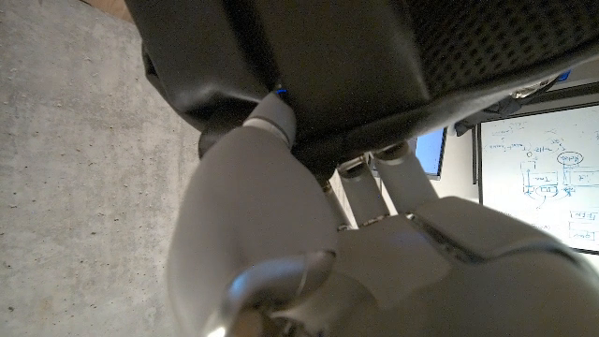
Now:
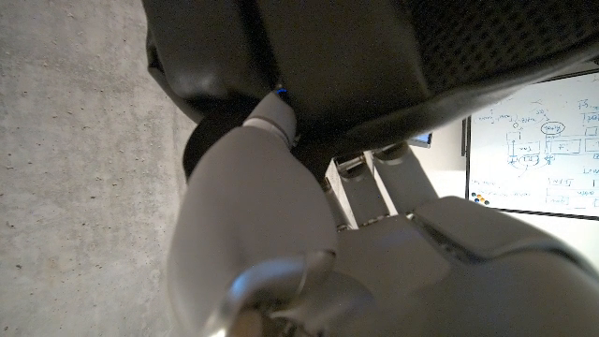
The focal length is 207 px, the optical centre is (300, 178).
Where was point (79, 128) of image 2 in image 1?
[85, 164]
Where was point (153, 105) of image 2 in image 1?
[160, 139]
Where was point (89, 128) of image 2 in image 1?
[95, 164]
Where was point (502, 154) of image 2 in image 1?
[516, 184]
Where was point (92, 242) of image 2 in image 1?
[88, 281]
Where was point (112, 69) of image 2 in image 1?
[123, 107]
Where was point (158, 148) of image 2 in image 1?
[163, 181]
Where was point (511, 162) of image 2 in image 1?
[527, 192]
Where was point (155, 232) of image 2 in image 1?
[154, 268]
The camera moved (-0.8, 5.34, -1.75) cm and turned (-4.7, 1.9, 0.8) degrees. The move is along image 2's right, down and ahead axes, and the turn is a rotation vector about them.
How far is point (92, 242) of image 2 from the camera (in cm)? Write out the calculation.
Match in image 1: (88, 281)
Lens distortion: small, but non-square pixels can throw off triangulation
Depth by eye ~ 59.5 cm
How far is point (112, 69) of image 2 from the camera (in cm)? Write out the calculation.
Match in image 1: (123, 107)
Lens distortion: small, but non-square pixels can throw off triangulation
Depth by eye ~ 62.3 cm
